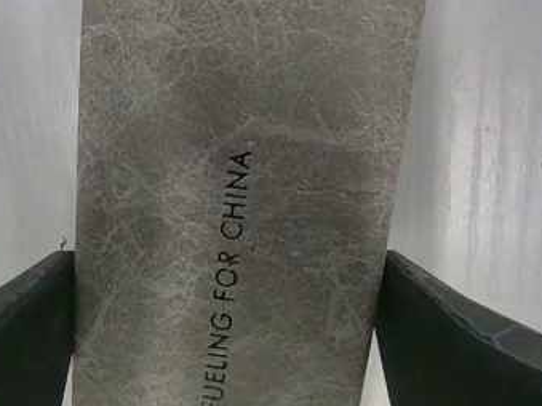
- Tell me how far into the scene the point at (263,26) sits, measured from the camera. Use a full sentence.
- Measured from the camera, the point at (263,26) is 11.6 cm away.
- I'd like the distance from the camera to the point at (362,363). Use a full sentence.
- Along the camera's viewing axis, the point at (362,363) is 13.4 cm out.
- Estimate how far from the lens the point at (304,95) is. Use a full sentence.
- The depth of the point at (304,95) is 11.8 cm.
